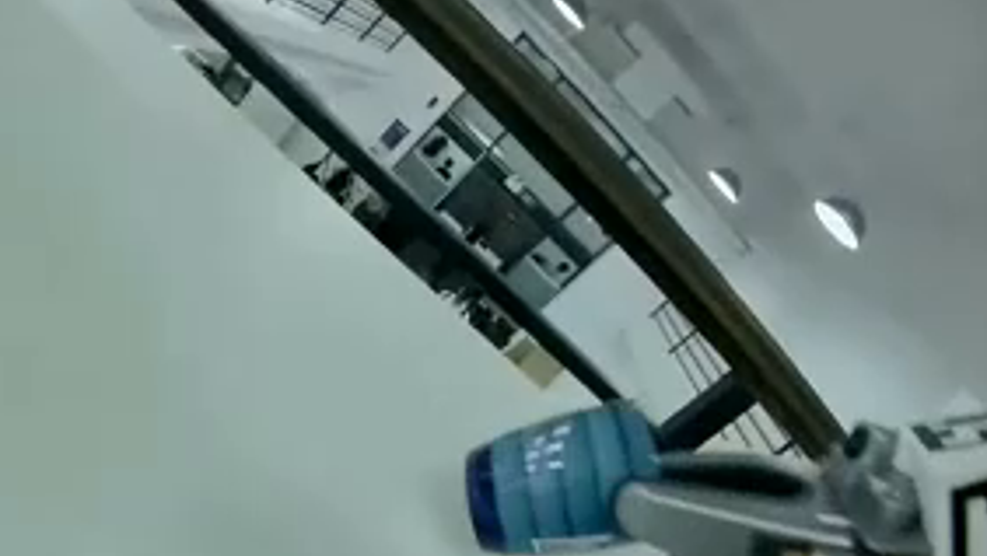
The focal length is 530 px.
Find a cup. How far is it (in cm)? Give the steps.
Pixel: (561, 487)
Edge pixels: (467, 508), (664, 459)
Size in the image = √((664 − 467)² + (508 − 459)²) = 203 px
Actual size ≈ 10.5 cm
Depth = focal length × actual size / size in the image = 530 × 10.5 / 203 = 27.4 cm
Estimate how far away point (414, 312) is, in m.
0.505
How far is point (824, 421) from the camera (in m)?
0.774
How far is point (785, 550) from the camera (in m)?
0.203
